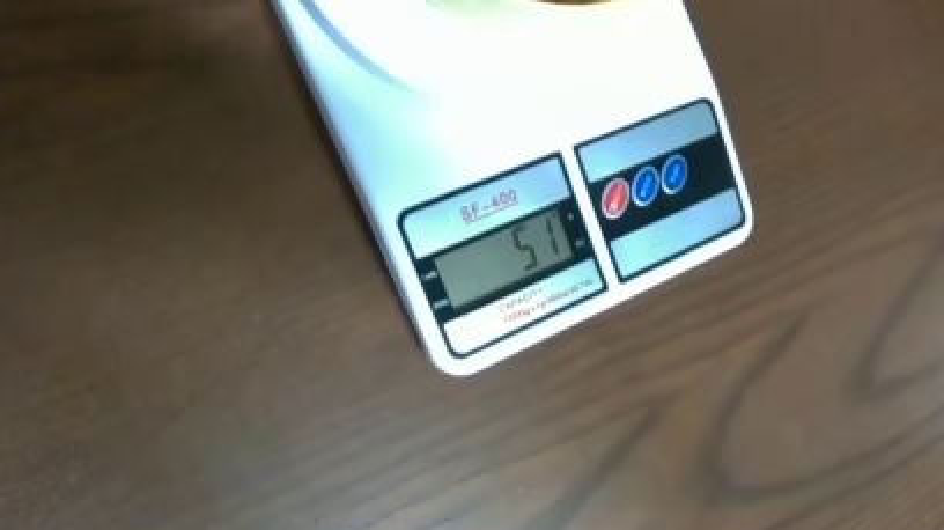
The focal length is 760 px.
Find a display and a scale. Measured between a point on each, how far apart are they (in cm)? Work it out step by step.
Display: at (524, 248), depth ≈ 27.6 cm
Scale: at (533, 142), depth ≈ 27.5 cm
Difference in the image plane ≈ 3.9 cm
Depth difference = 27.6 - 27.5 = 0.1 cm
Total distance = √(difference in the image plane² + depth difference²) = √(3.9² + 0.1²) = 3.9 cm
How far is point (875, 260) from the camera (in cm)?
36.5
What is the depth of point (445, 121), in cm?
26.2
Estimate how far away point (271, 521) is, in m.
0.256
